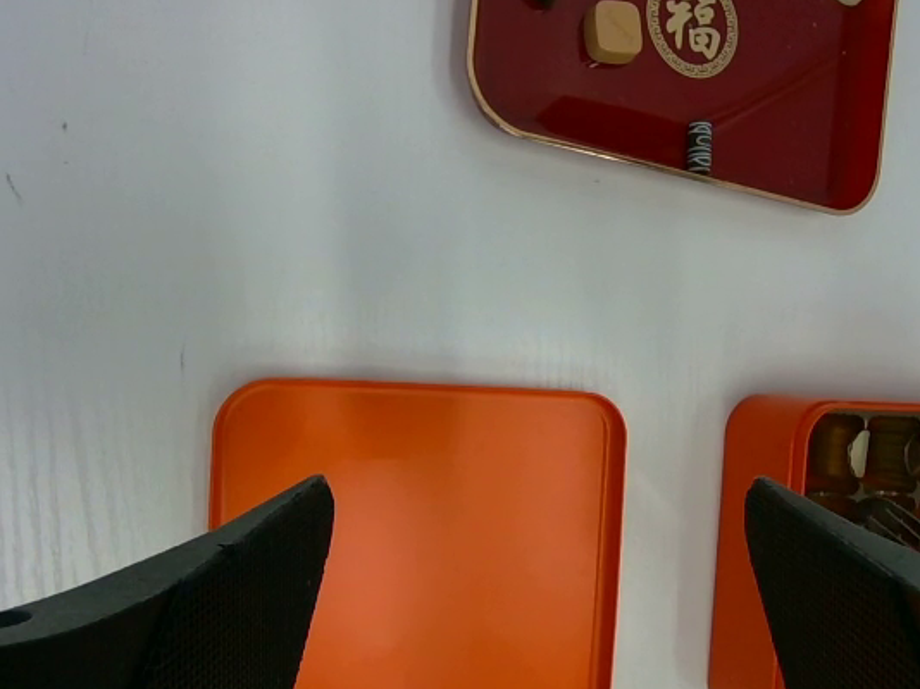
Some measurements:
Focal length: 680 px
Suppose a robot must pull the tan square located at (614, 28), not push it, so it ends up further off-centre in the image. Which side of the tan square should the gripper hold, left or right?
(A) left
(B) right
B
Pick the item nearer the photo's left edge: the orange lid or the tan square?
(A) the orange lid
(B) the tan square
A
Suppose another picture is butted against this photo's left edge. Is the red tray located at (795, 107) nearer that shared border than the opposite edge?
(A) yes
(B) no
B
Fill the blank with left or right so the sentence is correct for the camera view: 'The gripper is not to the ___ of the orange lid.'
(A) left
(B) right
A
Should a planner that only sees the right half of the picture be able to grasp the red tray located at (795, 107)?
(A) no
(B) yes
B
